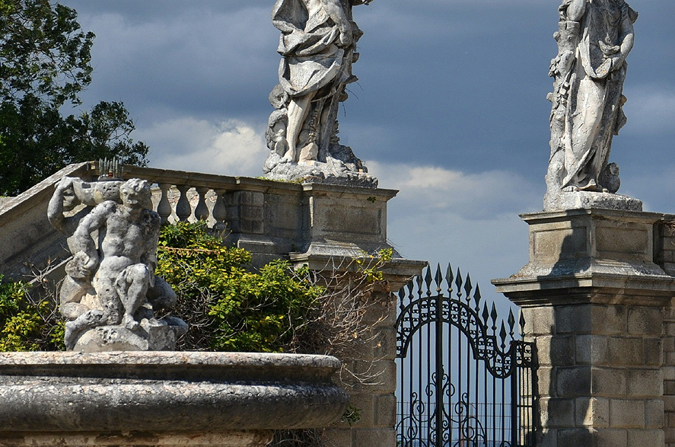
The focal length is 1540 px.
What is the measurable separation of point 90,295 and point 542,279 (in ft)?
21.1

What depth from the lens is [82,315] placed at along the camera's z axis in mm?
8177

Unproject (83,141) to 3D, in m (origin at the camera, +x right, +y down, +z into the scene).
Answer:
(-3.94, -1.28, 24.14)

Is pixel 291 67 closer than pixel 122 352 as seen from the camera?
No

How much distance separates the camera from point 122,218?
330 inches

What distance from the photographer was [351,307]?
12.3 metres

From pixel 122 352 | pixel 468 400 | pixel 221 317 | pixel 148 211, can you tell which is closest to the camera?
pixel 122 352

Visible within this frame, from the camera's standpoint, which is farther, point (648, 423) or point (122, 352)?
point (648, 423)

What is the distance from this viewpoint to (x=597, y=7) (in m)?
14.5

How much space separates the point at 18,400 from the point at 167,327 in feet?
4.38

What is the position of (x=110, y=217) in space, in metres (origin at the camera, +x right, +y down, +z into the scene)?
(-1.22, -0.03, 8.37)

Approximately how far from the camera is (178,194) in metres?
12.4

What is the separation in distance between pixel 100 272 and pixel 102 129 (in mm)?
16642

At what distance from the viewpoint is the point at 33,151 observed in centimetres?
2341

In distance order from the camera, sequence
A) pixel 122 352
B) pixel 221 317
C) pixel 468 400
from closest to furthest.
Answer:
1. pixel 122 352
2. pixel 221 317
3. pixel 468 400

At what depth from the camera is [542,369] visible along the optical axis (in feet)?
46.8

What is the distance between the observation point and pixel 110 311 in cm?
818

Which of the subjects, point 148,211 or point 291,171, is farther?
point 291,171

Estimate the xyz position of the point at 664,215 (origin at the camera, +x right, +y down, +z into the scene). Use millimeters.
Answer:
(3120, -73, 14604)

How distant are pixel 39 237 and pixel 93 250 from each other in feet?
10.3

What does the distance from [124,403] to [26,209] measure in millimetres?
4570

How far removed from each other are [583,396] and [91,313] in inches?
263

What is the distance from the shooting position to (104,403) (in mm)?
6997
